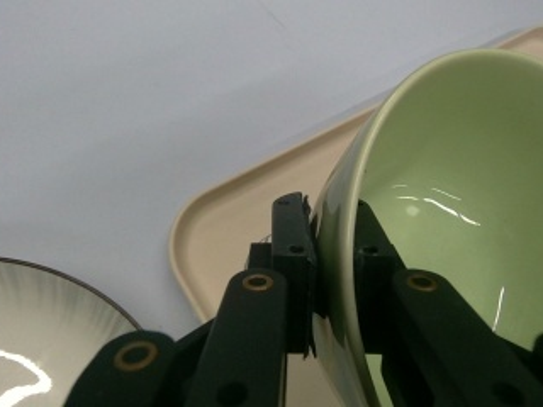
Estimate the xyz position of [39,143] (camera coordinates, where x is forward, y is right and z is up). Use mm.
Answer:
(201, -125, 33)

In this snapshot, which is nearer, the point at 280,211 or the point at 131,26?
the point at 280,211

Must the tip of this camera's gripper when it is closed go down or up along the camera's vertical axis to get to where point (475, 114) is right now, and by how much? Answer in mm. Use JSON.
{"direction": "up", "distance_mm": 32}

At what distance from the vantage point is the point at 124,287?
7.16 inches

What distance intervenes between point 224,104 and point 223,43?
49mm

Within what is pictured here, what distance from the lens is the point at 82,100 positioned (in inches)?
8.44

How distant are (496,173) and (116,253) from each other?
170 millimetres

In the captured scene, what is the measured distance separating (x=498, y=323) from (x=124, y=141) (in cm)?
19.8

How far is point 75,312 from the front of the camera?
0.520 feet

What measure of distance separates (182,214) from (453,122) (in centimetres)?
13.2

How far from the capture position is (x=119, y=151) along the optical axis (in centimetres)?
20.7

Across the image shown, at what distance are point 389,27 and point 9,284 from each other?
0.295m

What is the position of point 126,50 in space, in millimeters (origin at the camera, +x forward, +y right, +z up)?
(233, -91, 96)

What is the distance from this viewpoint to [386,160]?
122 millimetres

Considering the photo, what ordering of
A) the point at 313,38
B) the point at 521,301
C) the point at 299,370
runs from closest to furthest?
1. the point at 521,301
2. the point at 299,370
3. the point at 313,38

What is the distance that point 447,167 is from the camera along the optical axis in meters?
0.123

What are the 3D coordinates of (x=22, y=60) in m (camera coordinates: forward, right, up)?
(0.217, -0.145, 0.084)

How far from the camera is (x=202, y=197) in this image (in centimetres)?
19.4

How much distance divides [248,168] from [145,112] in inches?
2.85

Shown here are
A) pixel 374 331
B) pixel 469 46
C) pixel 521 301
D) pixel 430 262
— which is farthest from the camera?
pixel 469 46

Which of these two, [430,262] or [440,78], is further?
[430,262]

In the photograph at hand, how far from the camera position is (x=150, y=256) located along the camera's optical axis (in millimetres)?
190

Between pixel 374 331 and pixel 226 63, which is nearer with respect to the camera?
pixel 374 331

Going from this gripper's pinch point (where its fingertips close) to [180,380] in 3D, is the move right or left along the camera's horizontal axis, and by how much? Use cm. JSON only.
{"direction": "left", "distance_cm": 2.7}

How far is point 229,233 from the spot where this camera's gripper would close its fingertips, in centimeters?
9.3

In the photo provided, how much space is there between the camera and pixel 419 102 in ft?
0.307

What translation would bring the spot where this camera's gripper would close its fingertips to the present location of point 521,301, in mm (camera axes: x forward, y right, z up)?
(4, 69, -24)
